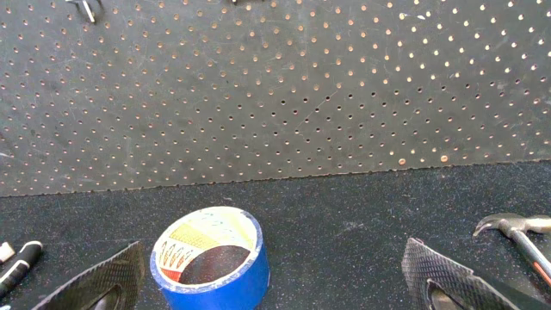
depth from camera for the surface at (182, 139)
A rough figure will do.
roughly 357 millimetres
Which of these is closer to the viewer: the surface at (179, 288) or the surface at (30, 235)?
the surface at (179, 288)
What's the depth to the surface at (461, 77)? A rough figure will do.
roughly 300 millimetres
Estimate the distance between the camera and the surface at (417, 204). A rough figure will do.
roughly 305 millimetres
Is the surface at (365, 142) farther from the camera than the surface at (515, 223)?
yes
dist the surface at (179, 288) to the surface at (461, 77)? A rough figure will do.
roughly 339 millimetres
